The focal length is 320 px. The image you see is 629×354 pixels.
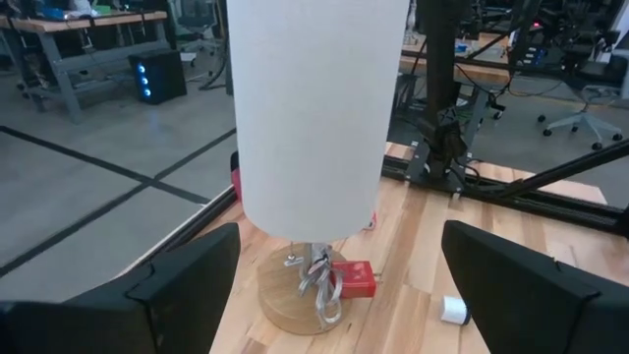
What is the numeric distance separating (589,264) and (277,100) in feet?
2.04

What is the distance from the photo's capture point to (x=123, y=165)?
2458 millimetres

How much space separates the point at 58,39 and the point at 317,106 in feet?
12.23

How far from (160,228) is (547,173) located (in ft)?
6.14

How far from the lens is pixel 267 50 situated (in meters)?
0.25

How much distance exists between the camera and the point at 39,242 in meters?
1.75

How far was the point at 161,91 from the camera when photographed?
3531mm

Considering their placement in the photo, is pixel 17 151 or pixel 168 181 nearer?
pixel 168 181

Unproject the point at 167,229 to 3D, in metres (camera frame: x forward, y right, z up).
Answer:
(1.863, -0.875, -0.288)

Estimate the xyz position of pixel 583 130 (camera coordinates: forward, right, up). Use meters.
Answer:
(3.357, 2.842, 0.536)

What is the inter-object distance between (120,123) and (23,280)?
1975 mm

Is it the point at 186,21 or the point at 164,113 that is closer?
the point at 164,113

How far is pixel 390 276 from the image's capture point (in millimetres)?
513

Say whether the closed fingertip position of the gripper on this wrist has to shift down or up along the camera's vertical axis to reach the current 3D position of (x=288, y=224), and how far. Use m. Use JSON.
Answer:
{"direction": "down", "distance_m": 0.025}

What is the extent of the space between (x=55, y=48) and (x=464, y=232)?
12.001 feet

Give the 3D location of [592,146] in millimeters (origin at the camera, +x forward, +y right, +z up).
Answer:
(3019, 2641, 332)

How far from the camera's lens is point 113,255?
1.68 m

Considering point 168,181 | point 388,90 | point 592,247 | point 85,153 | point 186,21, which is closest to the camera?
point 388,90

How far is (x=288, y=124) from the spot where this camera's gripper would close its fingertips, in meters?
0.18

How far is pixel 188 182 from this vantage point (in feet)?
7.52

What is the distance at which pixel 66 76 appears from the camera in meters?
2.88

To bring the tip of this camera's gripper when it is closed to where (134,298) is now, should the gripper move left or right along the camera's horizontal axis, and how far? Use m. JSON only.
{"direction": "left", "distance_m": 0.044}

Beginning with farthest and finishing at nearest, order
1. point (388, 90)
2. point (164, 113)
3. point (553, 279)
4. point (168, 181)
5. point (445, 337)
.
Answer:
point (164, 113) > point (168, 181) > point (445, 337) > point (388, 90) > point (553, 279)

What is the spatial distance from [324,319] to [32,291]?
1.77 m

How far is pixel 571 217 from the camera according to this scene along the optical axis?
25.19 inches

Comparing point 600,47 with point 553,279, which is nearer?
point 553,279

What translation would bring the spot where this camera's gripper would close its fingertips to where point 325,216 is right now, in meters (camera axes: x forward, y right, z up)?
(0.204, -0.001, -0.016)
